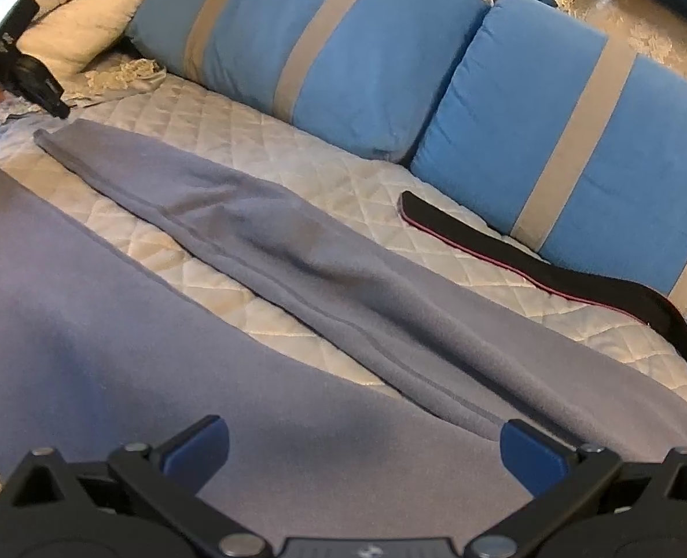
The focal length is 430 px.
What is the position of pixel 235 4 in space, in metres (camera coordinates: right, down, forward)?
(-0.170, -0.427, 0.548)

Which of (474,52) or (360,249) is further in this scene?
(474,52)

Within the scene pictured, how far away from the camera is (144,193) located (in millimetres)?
324

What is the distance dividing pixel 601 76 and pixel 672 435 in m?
0.412

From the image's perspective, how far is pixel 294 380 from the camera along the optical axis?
0.717ft

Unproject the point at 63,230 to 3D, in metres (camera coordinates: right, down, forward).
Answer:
(-0.205, -0.040, 0.263)

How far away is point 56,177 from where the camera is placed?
0.325 m

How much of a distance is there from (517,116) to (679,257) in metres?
0.261

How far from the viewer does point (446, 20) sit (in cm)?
50.0

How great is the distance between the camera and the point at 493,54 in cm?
46.2

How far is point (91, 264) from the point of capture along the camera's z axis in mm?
244

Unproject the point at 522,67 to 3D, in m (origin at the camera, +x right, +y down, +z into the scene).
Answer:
(0.216, -0.267, 0.448)

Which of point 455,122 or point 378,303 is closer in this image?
point 378,303

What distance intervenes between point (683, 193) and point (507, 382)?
0.364 m

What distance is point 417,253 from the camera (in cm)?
40.7

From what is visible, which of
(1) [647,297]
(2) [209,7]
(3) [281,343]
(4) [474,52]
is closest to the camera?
(3) [281,343]

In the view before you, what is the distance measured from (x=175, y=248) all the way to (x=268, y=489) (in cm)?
19.4

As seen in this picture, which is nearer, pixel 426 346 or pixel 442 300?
pixel 426 346

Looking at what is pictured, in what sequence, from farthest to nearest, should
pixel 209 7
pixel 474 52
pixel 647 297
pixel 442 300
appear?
pixel 209 7 > pixel 474 52 > pixel 647 297 > pixel 442 300

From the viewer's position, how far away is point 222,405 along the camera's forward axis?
196 mm

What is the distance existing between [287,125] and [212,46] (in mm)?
197

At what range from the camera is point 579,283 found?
419mm

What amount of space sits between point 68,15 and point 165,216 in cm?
52.8
